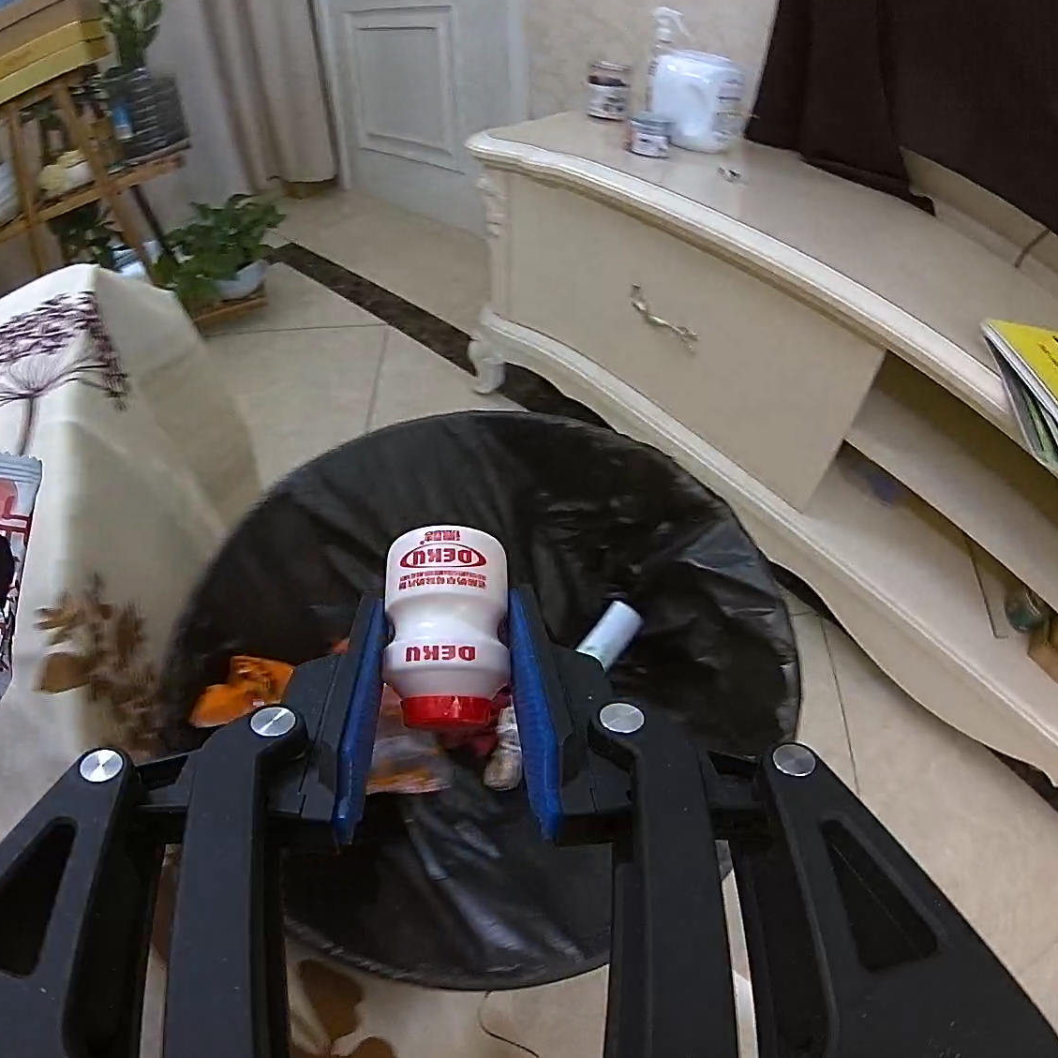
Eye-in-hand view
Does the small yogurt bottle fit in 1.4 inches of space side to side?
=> Yes.
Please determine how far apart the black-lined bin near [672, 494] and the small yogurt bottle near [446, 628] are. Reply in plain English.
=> The small yogurt bottle lies at a distance from the black-lined bin of about 7.8 inches.
